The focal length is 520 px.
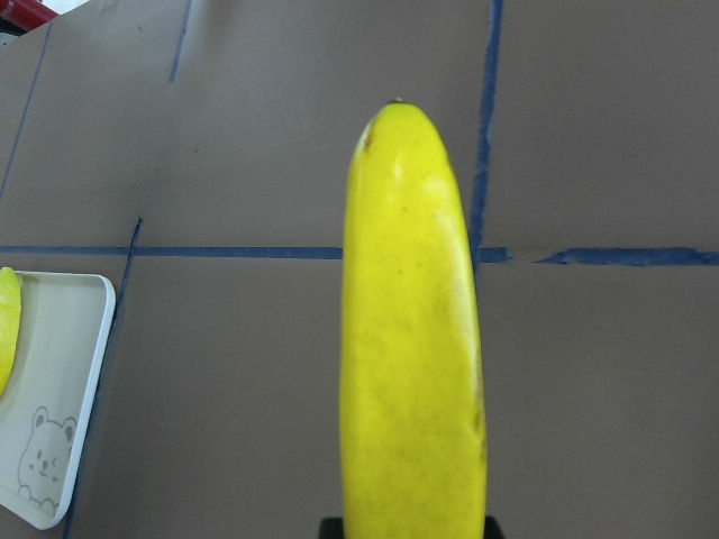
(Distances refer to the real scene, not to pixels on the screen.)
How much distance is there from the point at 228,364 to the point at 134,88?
0.414 m

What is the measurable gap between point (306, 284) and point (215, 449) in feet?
0.527

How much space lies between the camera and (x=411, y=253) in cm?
11.5

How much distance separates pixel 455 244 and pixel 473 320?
1.8 cm

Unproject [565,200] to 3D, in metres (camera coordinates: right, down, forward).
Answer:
(0.127, -0.042, 0.322)

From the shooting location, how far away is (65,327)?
2.010 feet

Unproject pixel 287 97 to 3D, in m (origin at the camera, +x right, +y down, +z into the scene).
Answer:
(-0.070, -0.162, 0.492)

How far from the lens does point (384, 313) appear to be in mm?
114

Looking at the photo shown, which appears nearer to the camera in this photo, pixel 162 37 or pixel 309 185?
pixel 309 185

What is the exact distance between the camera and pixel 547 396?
302mm

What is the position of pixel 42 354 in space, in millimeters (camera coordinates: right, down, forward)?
(-388, 105, 630)

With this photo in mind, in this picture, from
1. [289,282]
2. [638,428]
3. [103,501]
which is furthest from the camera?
[103,501]

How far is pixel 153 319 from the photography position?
52.6 cm

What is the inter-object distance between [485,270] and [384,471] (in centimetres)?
24.9

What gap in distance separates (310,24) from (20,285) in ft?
1.687

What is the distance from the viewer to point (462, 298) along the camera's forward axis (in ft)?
0.379

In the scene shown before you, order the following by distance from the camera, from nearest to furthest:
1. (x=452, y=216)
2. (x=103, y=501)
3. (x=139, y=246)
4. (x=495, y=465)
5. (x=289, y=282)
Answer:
(x=452, y=216)
(x=495, y=465)
(x=289, y=282)
(x=103, y=501)
(x=139, y=246)

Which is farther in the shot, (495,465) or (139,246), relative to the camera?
(139,246)

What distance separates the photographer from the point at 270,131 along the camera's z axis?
1.619ft

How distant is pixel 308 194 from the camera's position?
0.446 meters

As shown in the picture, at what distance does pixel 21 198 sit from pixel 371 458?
85.4 centimetres

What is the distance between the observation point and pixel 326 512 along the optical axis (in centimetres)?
36.5

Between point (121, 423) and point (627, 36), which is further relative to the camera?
point (121, 423)
